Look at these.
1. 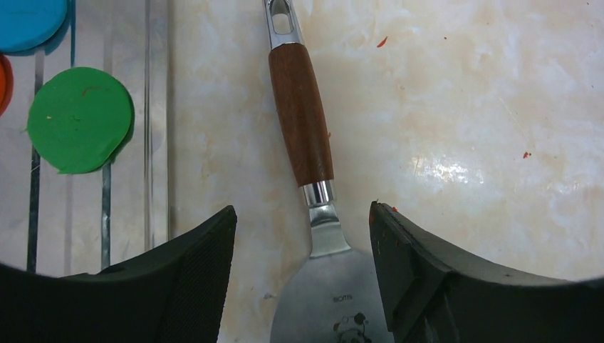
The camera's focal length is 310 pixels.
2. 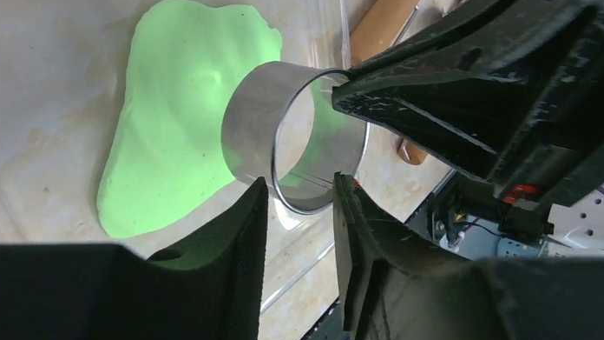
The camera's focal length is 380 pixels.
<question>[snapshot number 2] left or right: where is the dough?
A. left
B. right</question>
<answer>A</answer>
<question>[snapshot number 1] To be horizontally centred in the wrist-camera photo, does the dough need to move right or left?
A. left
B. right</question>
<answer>B</answer>
